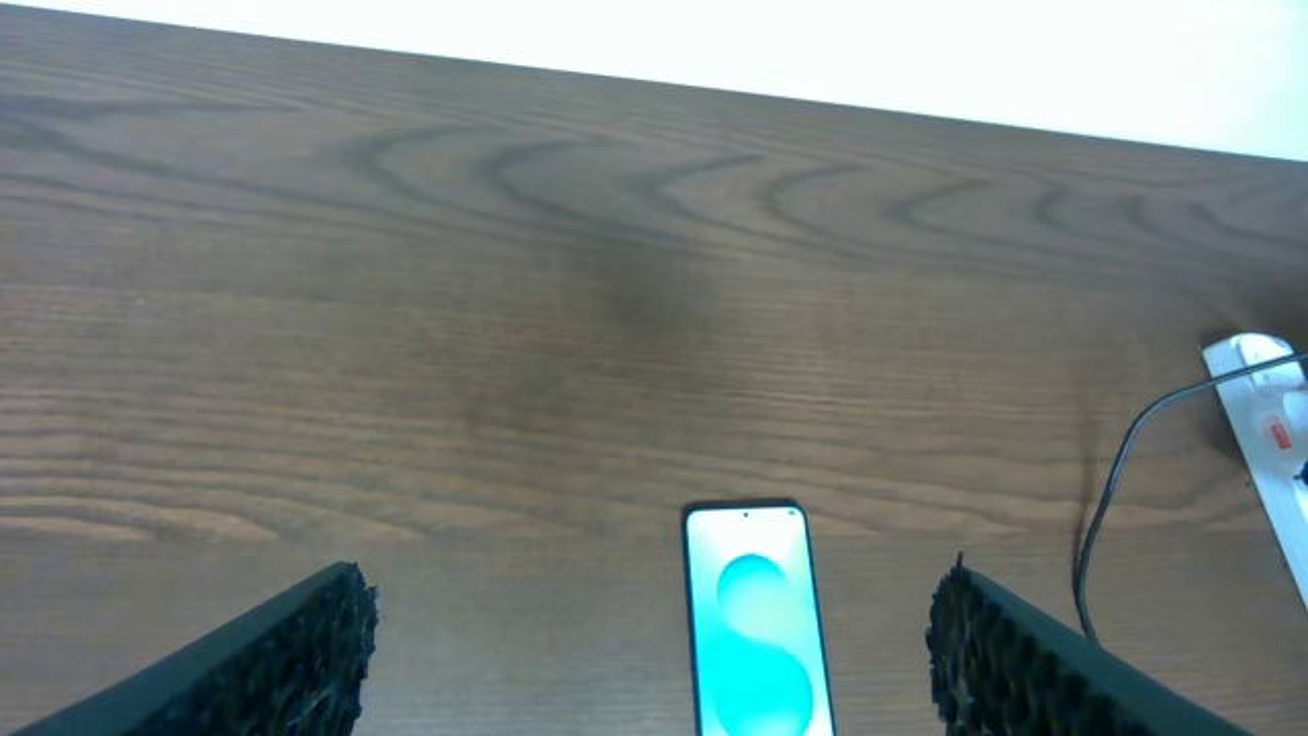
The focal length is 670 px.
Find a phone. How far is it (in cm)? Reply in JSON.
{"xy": [751, 585], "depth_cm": 38.2}
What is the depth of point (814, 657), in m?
0.372
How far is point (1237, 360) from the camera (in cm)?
50.0
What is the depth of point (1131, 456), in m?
0.474
